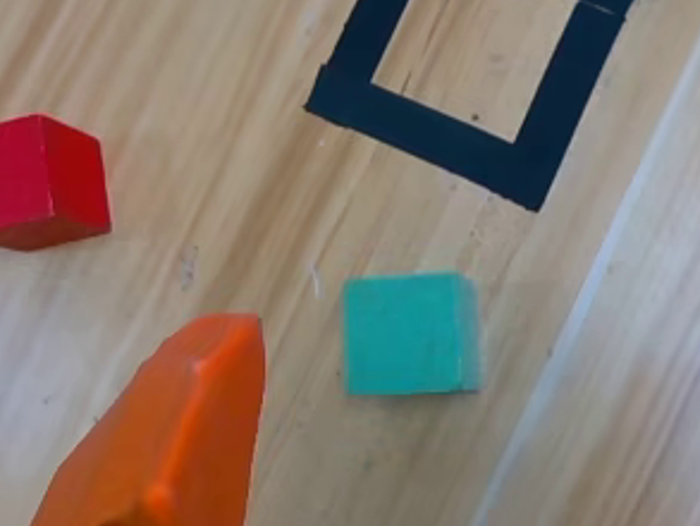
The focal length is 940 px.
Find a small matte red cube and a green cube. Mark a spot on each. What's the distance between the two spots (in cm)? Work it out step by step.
Small matte red cube: pixel (27, 173), depth ~ 34.5 cm
Green cube: pixel (409, 326), depth ~ 31.6 cm
Difference across the image ~ 15.4 cm
Depth difference = 34.5 - 31.6 = 2.9 cm
Distance = sqrt(difference across the image**2 + depth difference**2) = sqrt(15.4**2 + 2.9**2) = 15.7 cm
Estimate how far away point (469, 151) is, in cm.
36.2
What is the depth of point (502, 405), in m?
0.35
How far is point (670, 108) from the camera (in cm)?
35.2
